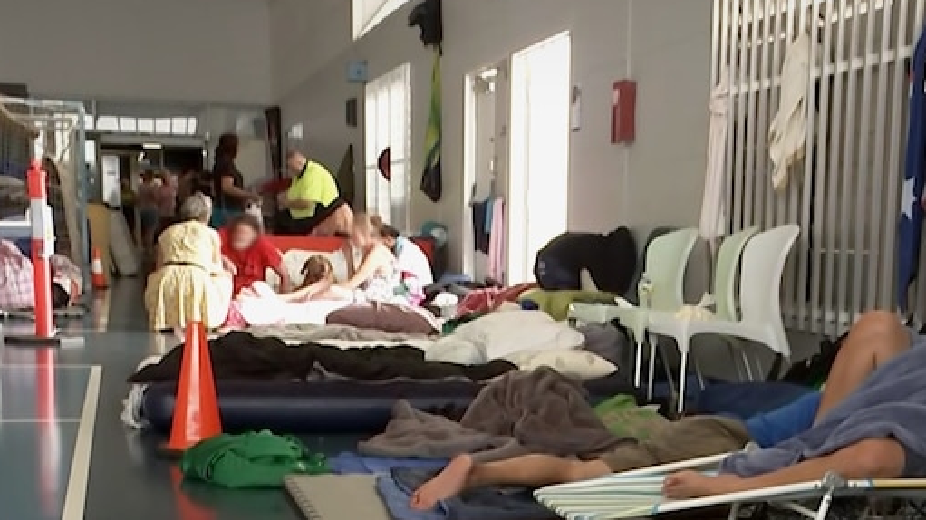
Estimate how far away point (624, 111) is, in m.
8.227
